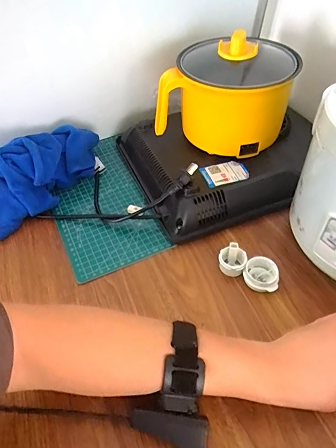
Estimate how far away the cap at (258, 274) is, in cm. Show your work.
Endpoints: (242, 274), (279, 274)
Actual span ≈ 4.6 cm
Apparent span = 279 − 242 = 37 px
Focal length ≈ 350 px
Distance = focal length × actual span / apparent span = 350 × 4.6 / 37 = 43.5 cm
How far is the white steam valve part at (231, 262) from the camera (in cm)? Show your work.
Endpoints: (232, 242), (232, 277)
Actual span ≈ 4.6 cm
Apparent span = 277 − 242 = 35 px
Distance = focal length × actual span / apparent span = 350 × 4.6 / 35 = 46.0 cm
